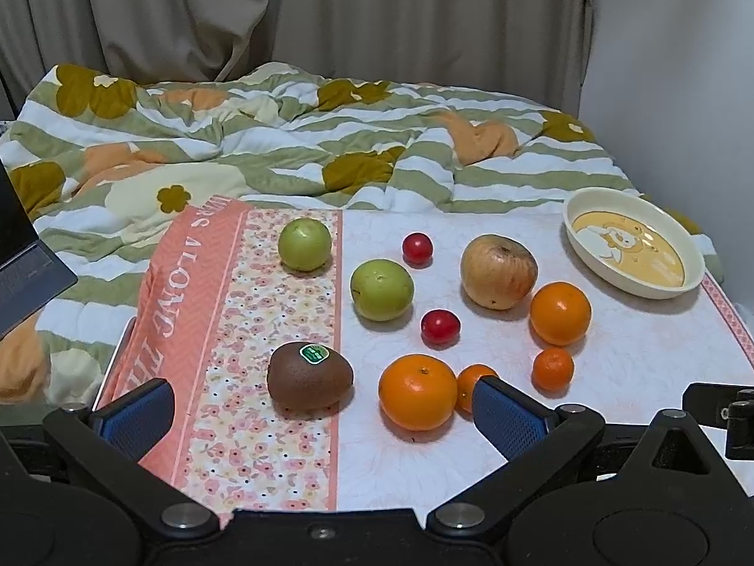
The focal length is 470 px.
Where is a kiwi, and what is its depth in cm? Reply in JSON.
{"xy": [308, 374], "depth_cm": 32.3}
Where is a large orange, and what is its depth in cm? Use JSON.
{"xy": [418, 388], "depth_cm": 30.7}
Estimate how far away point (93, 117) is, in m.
1.021
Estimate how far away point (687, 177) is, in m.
0.889
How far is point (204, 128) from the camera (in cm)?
106.1
